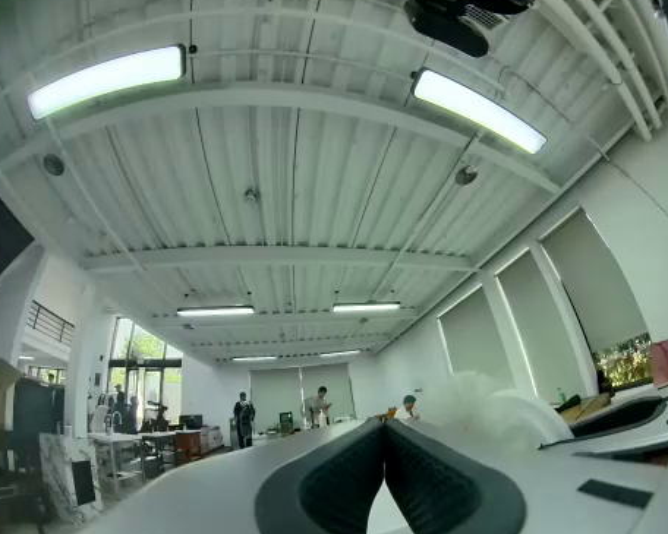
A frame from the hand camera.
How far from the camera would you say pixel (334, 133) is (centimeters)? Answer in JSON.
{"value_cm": 171.4}
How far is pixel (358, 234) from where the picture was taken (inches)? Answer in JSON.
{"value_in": 107.1}
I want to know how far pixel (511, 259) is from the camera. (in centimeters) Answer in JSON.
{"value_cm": 264.9}
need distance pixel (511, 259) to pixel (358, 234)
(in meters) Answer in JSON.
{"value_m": 2.325}
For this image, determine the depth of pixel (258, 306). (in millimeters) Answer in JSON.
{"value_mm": 4032}
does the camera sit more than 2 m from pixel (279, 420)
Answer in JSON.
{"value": true}
